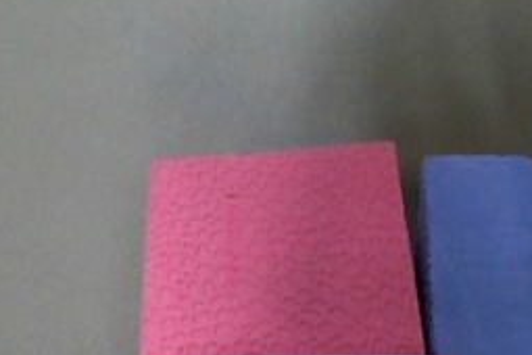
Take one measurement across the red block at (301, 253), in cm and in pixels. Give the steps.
Physical size ≈ 5.9 cm
Edge pixels: (146, 261), (410, 249)
Size in the image = √((410 - 146)² + (261 - 249)²) = 264 px
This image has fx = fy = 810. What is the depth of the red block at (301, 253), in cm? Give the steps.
Distance from the camera = focal length × physical size / size in the image = 810 × 5.9 / 264 = 18.1 cm
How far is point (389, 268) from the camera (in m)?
0.18
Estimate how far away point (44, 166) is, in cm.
27.3
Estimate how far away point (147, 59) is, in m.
0.30
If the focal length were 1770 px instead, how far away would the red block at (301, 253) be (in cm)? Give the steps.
Distance from the camera = focal length × physical size / size in the image = 1770 × 5.9 / 264 = 39.6 cm
